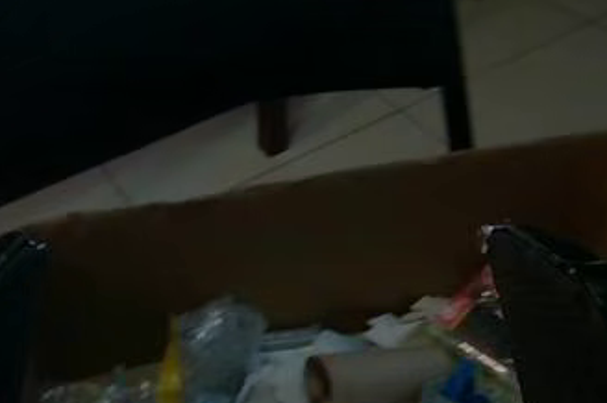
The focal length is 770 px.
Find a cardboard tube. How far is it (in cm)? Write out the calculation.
Pixel: (376, 379)
Edge pixels: (306, 383), (443, 376)
Apparent size = √((443 - 306)² + (383 - 376)²) = 137 px
Physical size ≈ 9.2 cm
Distance from the camera = focal length × physical size / apparent size = 770 × 9.2 / 137 = 51.7 cm
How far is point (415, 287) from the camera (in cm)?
58.8
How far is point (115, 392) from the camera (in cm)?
53.5
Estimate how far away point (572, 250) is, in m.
0.092
